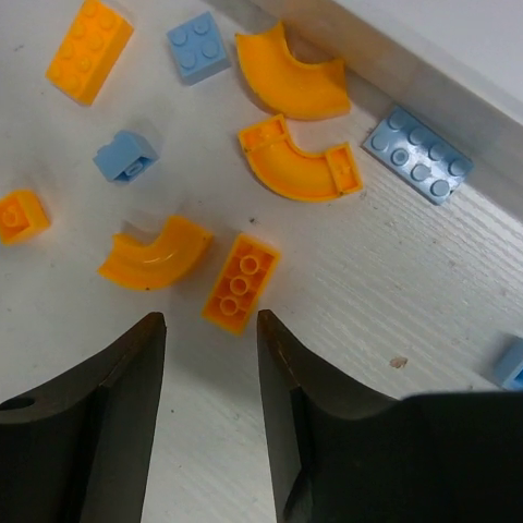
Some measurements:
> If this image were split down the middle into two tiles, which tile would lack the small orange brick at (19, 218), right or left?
right
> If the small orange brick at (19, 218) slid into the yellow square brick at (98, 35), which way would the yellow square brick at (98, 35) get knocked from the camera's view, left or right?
right
